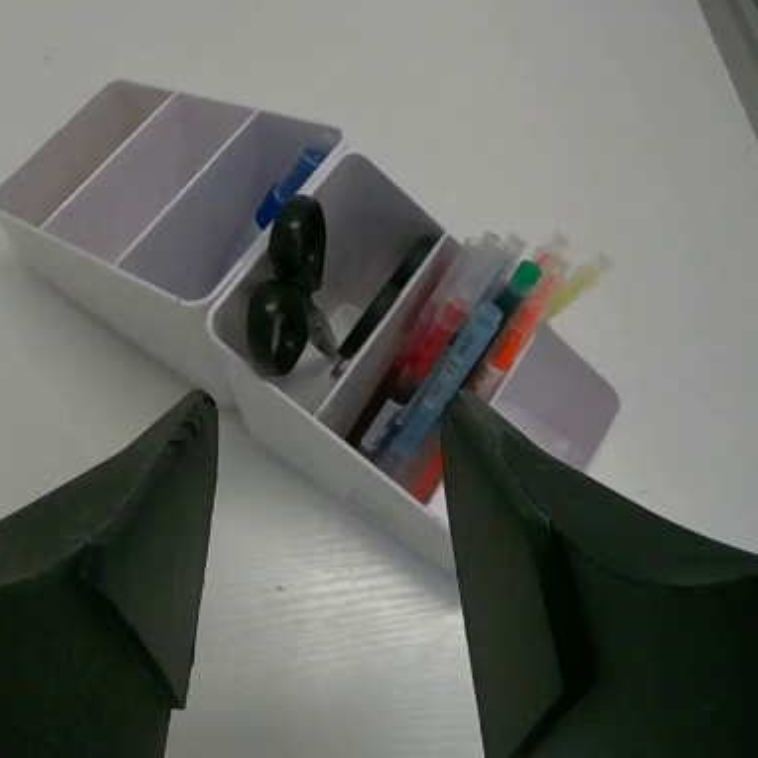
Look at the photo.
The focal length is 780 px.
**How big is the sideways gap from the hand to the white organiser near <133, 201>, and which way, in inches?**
Left 3.7 in

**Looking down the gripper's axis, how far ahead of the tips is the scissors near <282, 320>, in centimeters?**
~8.8 cm

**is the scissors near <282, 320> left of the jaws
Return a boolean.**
True

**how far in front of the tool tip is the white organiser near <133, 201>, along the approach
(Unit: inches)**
~7.8 in

